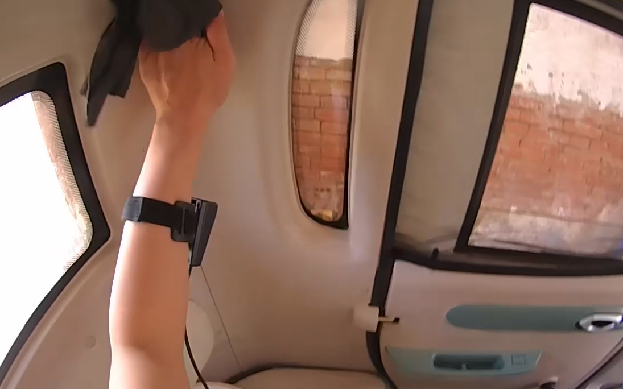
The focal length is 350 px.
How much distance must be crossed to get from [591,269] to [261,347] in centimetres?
65.7

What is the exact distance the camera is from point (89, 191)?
0.378 m

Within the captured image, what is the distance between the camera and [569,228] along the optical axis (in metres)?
1.404

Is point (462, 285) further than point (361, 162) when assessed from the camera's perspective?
Yes

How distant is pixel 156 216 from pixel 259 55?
0.644ft

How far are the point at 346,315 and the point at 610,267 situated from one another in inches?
19.84

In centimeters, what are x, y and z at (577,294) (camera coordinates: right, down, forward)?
(47.3, 17.2, 47.8)

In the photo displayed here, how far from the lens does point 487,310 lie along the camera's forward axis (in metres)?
0.518

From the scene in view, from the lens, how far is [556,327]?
0.513 metres

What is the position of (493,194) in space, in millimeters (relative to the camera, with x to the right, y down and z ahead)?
(831, -11, 1463)

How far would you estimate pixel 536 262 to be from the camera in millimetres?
486

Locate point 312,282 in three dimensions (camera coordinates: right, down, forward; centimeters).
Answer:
(0.1, 13.9, 54.9)

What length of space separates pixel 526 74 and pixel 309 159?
0.978 metres

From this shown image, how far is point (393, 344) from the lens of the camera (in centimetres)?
60.6

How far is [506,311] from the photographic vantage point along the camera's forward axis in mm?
512

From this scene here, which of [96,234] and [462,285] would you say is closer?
[96,234]

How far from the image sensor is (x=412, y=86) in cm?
35.3

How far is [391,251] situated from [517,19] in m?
0.367

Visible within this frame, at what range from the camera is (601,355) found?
56.0 centimetres

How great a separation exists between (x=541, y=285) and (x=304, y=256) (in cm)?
40.4
